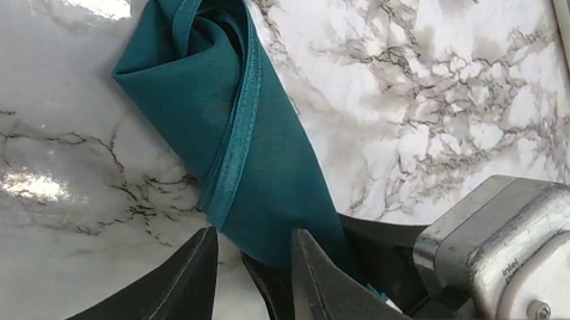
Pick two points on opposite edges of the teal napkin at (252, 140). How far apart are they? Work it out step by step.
Real size: about 5.6 cm
Edges: (188, 170), (298, 120)
Size in pixels = sqrt((298 - 188)^2 + (170 - 120)^2) = 121 px
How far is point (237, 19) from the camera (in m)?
0.20
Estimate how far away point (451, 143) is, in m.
0.40
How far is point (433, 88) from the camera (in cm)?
35.5
